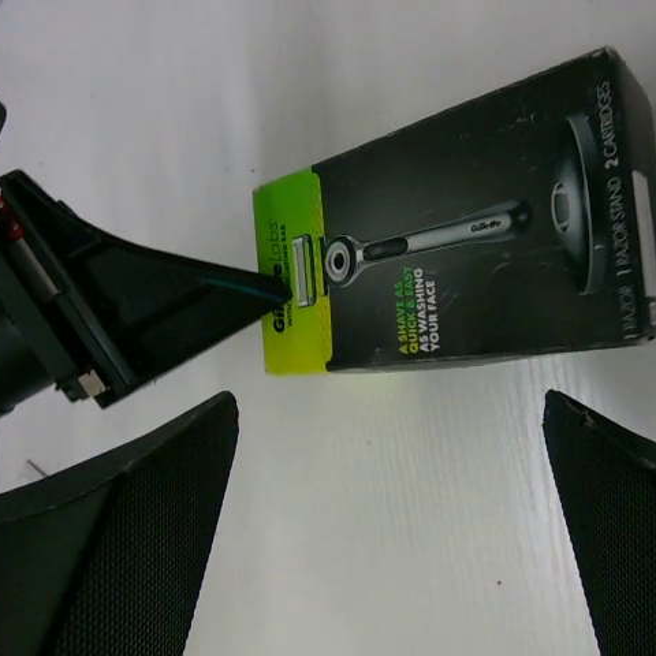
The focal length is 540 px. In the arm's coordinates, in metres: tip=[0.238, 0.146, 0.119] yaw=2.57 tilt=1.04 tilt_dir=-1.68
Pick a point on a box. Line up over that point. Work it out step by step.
Box: at (492, 231)
Where the gripper would land: (540, 378)
Gap right in the image ≈ 0.004 m
Gap up in the image ≈ 0.056 m
Image right, in the arm's axes = (cos(yaw), sin(yaw)) = (cos(2.57), sin(2.57)) = (-0.841, 0.541)
Image up, in the arm's axes = (-sin(yaw), cos(yaw)) = (-0.541, -0.841)
Move = gap right * image right + gap up * image up = 0.004 * (-0.841, 0.541) + 0.056 * (-0.541, -0.841) = (-0.034, -0.045) m
New position = tip + move = (0.238, 0.146) + (-0.034, -0.045) = (0.204, 0.101) m
Distance to move = sqrt((-0.034)^2 + (-0.045)^2) = 0.056 m
Lined up before moving (within 0.02 m)? 0.056 >= 0.02, so no
